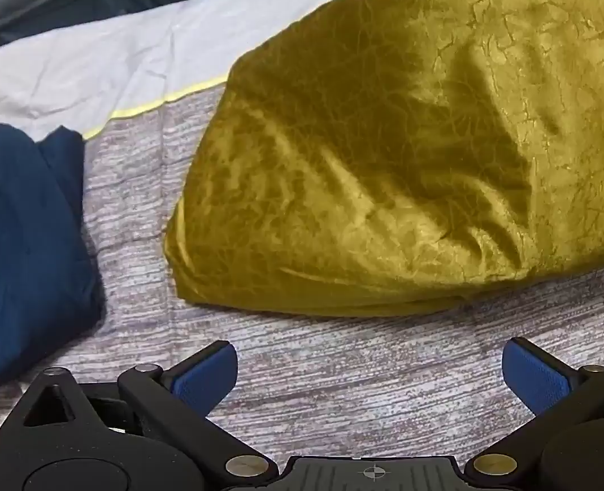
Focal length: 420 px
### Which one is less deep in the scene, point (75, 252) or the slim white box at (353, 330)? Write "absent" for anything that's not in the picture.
absent

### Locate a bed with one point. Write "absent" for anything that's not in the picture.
(354, 365)

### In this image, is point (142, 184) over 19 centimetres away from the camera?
yes

